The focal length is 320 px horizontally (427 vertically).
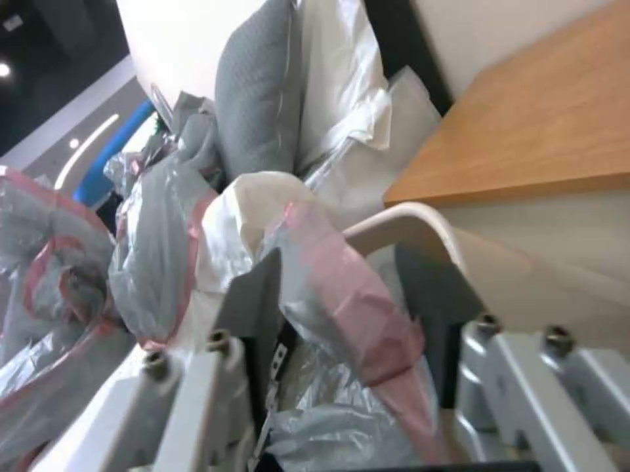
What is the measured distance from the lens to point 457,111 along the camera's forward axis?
1.967 ft

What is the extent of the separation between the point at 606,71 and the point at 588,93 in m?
0.030

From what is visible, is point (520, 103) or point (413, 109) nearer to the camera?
point (520, 103)

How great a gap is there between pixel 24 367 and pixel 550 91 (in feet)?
2.982

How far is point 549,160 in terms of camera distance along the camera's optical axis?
12.54 inches

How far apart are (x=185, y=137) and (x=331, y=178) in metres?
0.386

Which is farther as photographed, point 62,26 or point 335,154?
point 62,26

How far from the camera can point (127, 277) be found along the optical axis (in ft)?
1.567

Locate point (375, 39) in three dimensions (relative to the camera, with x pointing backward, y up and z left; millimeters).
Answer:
(-662, 310, -124)

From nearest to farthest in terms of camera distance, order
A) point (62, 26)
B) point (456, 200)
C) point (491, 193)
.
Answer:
point (491, 193) → point (456, 200) → point (62, 26)

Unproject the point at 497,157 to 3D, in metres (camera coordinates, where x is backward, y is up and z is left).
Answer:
(-0.390, 0.073, -0.223)

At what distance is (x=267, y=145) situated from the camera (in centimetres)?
65.4

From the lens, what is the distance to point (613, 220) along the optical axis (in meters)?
0.294

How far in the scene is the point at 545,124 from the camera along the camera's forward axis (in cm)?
36.5

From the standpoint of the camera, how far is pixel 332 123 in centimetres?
70.0

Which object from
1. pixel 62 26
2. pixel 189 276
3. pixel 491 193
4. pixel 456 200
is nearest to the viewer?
pixel 491 193

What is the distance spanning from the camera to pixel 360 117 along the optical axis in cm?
65.2

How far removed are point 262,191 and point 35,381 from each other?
1.613 ft

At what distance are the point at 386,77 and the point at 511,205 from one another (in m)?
0.450

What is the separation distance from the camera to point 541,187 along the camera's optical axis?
306 millimetres

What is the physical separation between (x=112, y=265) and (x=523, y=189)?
1.906 feet

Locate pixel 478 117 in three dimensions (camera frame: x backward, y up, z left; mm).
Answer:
(-512, 146, -262)
